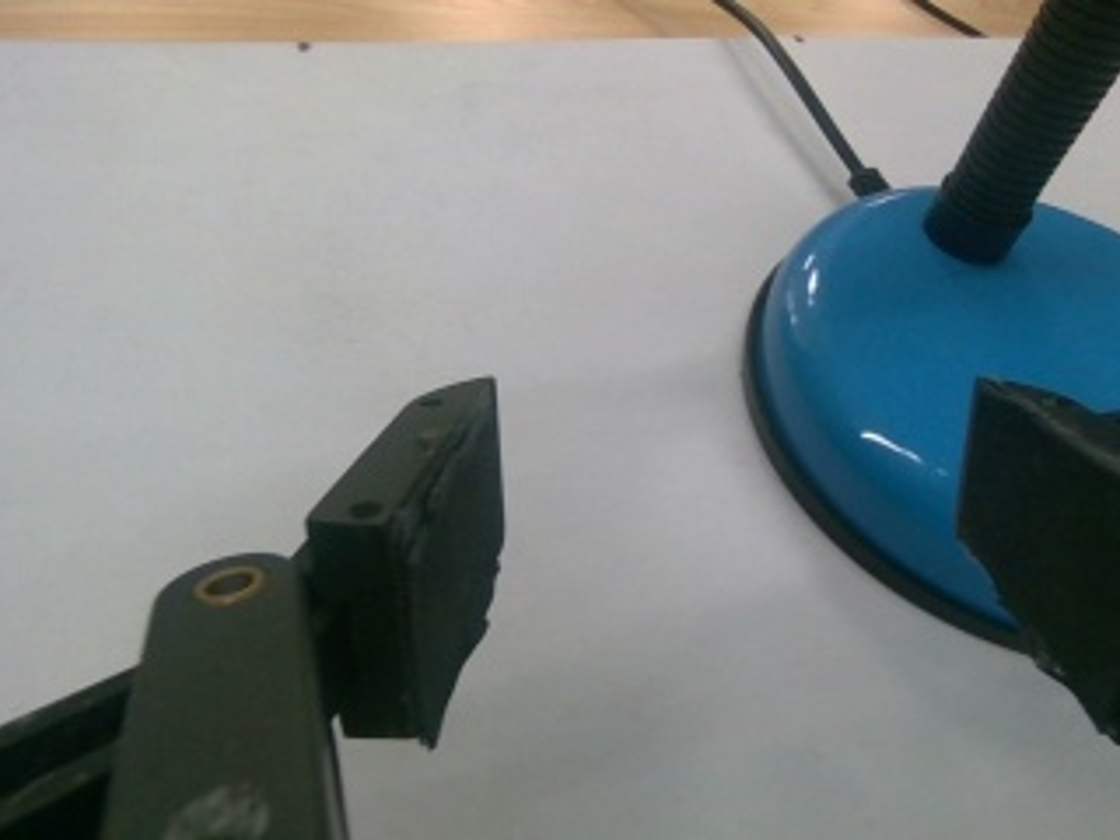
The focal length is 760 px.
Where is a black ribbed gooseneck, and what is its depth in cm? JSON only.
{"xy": [1083, 36], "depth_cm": 16.0}
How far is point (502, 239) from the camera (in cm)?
21.4
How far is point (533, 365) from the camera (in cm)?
18.4
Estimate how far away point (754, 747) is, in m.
0.133
